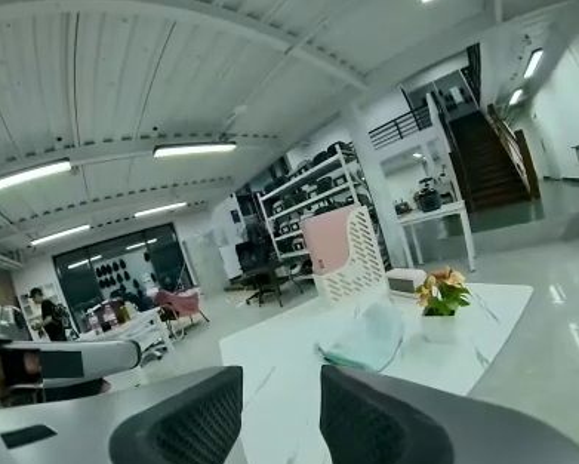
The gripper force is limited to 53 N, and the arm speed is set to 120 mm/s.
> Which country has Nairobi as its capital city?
Kenya
> what's the gap in depth from the point located at column 366, row 337 to the surface at column 91, row 177
Roughly is fine. Answer in a sentence.
The gap is 2.1 meters.
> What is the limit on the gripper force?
53 N
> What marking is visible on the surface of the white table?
The tabletop has thin, grey, marble-like veins.
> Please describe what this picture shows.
The picture shows a tilted, wide-angle view of a large indoor workspace, with a robot gripper in front of a white table that holds a basket, a folded cloth and a pot of flowers.
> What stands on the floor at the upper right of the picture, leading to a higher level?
It is a staircase.
